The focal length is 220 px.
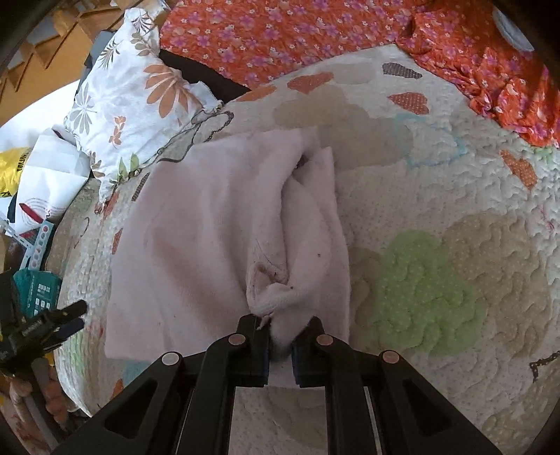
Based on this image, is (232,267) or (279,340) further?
(232,267)

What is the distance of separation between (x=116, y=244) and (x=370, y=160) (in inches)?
17.61

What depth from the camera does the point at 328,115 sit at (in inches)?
9.61

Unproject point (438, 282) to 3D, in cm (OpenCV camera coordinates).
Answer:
(11.3, 2.9, 11.8)

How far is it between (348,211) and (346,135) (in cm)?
10.6

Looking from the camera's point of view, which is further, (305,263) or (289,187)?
(289,187)

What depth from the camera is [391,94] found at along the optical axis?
0.221 m

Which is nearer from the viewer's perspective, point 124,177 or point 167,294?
point 167,294

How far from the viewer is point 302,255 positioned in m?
0.120

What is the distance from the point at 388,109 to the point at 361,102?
41 millimetres

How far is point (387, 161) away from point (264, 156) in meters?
0.123

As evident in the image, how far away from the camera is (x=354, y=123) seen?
222 mm

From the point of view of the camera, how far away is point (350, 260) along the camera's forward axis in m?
0.154

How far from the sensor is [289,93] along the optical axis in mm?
307

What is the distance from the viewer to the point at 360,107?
23.1 cm

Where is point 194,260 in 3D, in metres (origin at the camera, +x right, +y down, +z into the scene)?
(-0.063, 0.016, 0.154)

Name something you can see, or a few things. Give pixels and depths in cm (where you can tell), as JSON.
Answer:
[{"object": "heart-patterned quilt", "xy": [455, 217], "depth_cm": 13.2}, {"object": "floral white pillow", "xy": [140, 95], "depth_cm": 32.0}, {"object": "pale pink garment", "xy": [216, 223], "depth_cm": 16.4}, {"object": "orange flowered cloth", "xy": [280, 31]}, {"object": "teal package", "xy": [35, 290]}, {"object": "yellow bag", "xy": [10, 168]}]

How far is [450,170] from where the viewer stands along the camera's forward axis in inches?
5.89
